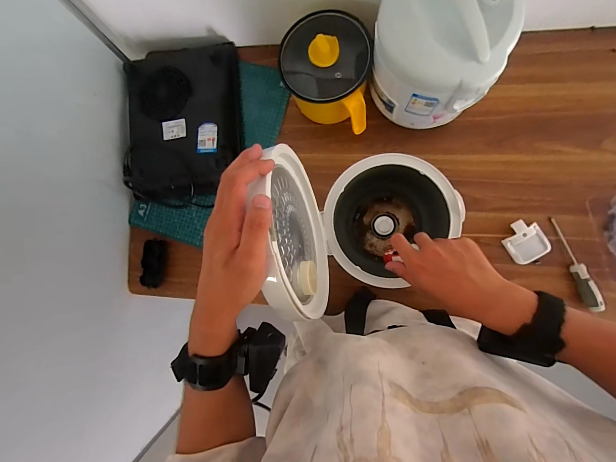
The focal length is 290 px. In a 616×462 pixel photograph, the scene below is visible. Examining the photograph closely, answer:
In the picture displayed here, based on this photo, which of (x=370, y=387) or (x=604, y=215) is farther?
(x=604, y=215)

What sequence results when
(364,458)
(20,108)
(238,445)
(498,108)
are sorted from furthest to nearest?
(498,108) → (20,108) → (238,445) → (364,458)

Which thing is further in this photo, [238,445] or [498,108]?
[498,108]

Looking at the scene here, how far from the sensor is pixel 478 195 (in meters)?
0.604

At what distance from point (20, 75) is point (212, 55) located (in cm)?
35.1

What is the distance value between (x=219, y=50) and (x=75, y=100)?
1.042 feet

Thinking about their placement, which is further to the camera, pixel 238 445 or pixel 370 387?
pixel 238 445

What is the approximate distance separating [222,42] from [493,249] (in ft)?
2.464

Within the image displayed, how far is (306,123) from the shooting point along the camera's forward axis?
66.3 centimetres

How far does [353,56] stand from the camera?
0.571 m

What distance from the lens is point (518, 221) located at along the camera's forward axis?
22.80 inches

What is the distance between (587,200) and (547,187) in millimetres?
73

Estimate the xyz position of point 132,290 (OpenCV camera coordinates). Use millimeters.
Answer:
(-440, 149, 737)

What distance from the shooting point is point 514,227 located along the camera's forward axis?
0.580 m

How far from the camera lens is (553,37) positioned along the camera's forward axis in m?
0.624

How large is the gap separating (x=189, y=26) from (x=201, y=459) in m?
0.795

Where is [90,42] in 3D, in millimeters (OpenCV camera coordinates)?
(-461, -399, 624)

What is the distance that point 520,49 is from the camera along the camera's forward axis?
62.2 centimetres

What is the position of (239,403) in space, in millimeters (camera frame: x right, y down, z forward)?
(-73, 183, 311)

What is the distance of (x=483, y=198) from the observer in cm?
60.1

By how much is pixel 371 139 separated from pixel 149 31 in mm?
551

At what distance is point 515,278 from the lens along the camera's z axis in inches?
23.29

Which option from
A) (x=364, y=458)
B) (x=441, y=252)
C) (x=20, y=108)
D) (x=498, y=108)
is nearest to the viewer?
(x=364, y=458)
